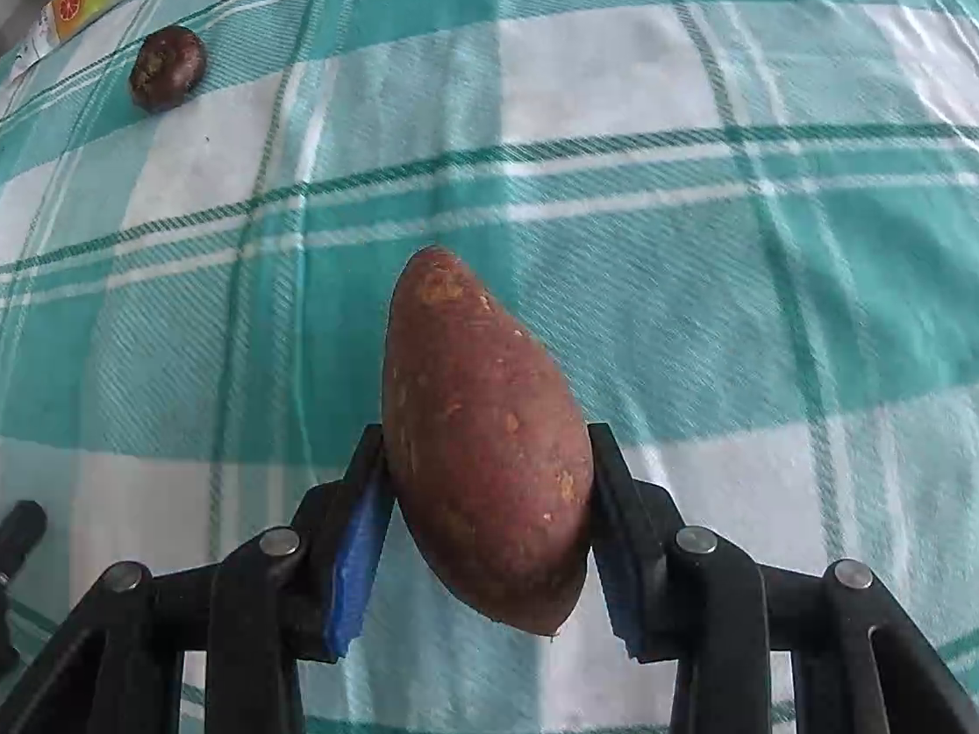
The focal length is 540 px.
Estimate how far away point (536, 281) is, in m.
0.15
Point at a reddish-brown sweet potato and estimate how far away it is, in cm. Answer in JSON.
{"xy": [483, 424], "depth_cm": 8.9}
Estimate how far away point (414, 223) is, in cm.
17.0
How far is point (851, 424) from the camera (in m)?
0.12
